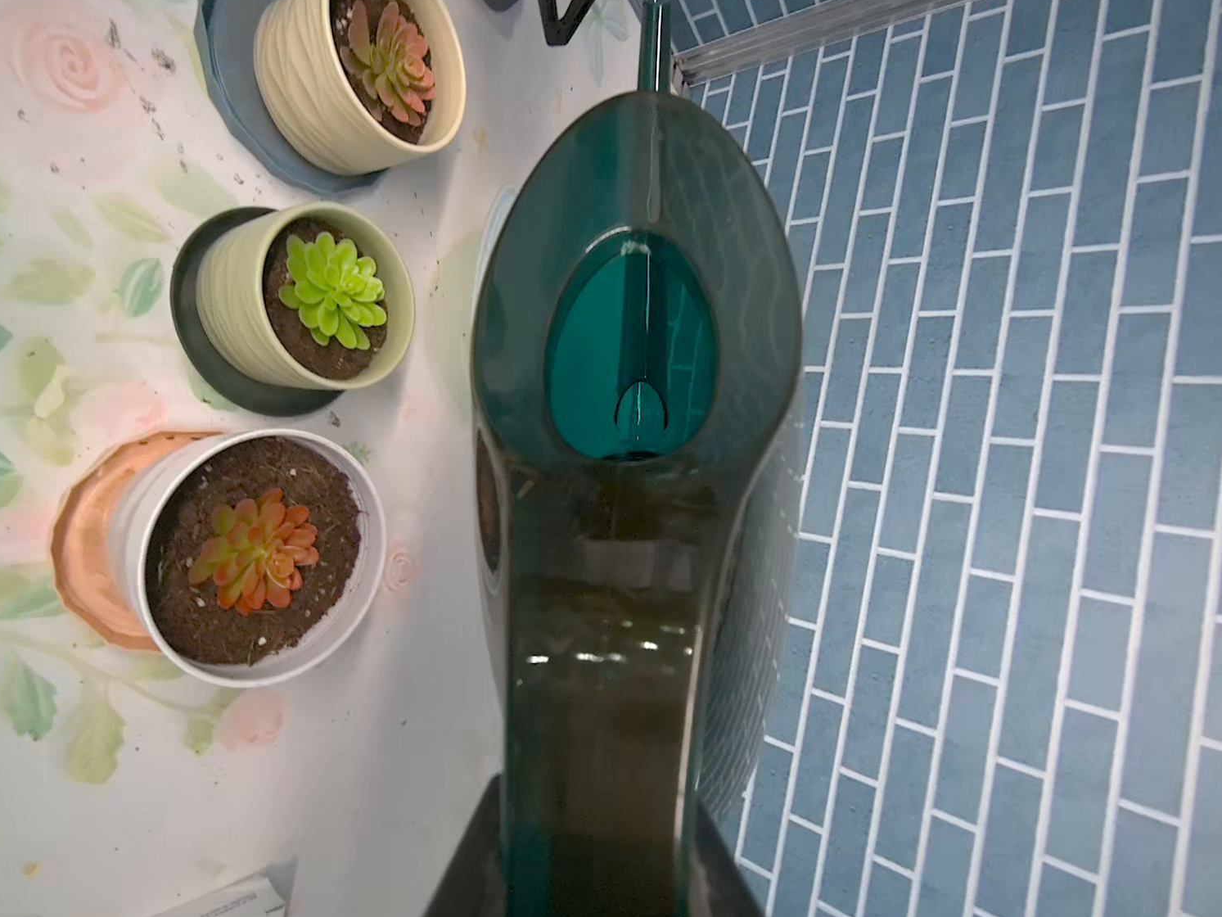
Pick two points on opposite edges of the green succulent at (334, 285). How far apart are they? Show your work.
True span ≈ 5.9 cm
Edge pixels: (326, 343), (342, 241)
Span in pixels = √((342 − 326)² + (343 − 241)²) = 103 px
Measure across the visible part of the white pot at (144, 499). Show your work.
True span ≈ 13.6 cm
Edge pixels: (198, 441), (311, 666)
Span in pixels = √((311 − 198)² + (666 − 441)²) = 252 px
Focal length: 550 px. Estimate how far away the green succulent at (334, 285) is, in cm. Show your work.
Distance = focal length × true span ÷ span in pixels = 550 × 5.9 ÷ 103 = 31.5 cm
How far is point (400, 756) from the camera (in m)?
0.541
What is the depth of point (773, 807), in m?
0.595
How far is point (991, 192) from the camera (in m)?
0.602
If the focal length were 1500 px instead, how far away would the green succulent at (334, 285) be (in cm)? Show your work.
Distance = focal length × true span ÷ span in pixels = 1500 × 5.9 ÷ 103 = 85.9 cm
